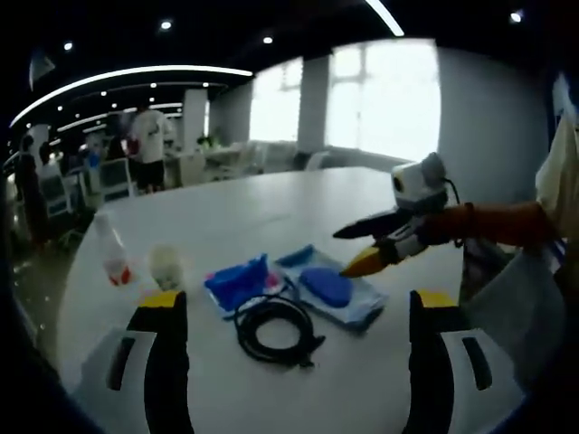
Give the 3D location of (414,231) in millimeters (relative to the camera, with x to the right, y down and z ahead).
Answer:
(132, 22, 187)

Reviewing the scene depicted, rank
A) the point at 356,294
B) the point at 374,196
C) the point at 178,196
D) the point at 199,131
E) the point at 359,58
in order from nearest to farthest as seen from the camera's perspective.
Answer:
the point at 356,294 → the point at 178,196 → the point at 374,196 → the point at 359,58 → the point at 199,131

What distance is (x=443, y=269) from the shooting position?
14.68 inches

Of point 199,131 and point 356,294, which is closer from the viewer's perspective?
point 356,294

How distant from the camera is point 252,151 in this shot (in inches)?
104.99

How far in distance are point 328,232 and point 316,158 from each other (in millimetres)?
1151

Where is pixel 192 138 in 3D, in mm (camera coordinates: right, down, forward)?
(-2972, -2080, 4579)

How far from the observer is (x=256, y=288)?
1.022ft

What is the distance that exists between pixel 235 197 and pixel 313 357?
70.3 cm

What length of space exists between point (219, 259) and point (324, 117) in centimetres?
290.9

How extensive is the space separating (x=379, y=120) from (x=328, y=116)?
0.852 meters

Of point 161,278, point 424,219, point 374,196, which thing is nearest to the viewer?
point 424,219

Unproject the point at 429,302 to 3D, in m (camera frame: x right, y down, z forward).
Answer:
(0.069, 0.047, 0.074)

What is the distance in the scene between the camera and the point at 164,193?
813 mm

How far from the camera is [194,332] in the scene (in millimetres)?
212

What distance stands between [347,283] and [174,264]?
0.308 metres

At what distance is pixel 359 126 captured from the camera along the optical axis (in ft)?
7.866

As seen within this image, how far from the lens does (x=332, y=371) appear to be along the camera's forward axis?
18.0cm

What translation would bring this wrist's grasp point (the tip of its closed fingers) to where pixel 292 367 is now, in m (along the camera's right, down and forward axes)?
(-0.003, 0.148, 0.061)

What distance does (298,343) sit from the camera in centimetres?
21.1

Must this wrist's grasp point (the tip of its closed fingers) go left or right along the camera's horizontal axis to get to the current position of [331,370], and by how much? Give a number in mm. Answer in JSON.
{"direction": "right", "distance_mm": 47}

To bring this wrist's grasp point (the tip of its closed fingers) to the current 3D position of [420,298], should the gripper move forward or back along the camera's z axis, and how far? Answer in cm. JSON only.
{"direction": "back", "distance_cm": 4.1}

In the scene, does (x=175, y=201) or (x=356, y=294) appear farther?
(x=175, y=201)

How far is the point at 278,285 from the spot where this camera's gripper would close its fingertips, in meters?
0.222

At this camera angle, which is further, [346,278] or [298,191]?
[298,191]

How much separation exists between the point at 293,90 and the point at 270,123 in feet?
2.939

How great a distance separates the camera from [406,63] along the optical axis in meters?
1.577
